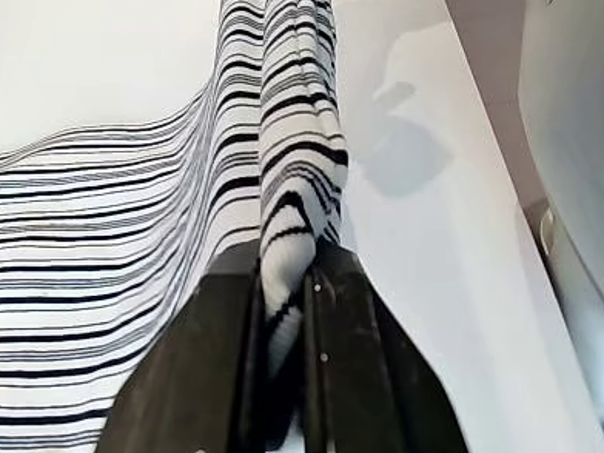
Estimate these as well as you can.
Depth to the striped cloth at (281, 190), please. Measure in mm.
79 millimetres
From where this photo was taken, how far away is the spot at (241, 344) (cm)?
6.2 centimetres
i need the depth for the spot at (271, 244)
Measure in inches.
2.9 inches
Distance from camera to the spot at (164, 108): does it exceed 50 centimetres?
no
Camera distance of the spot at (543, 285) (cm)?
19.7 centimetres
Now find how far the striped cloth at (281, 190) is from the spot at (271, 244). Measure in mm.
11 millimetres
